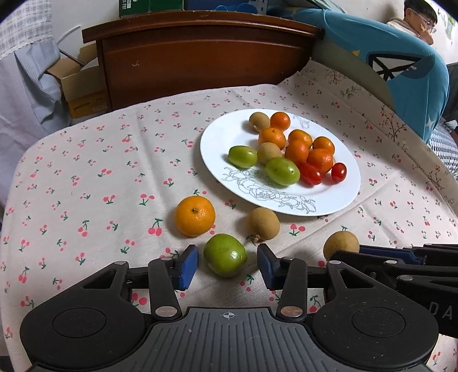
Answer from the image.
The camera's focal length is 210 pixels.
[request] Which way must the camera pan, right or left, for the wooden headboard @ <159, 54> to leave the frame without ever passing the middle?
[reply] right
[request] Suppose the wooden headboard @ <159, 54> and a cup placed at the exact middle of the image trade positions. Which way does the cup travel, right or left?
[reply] left
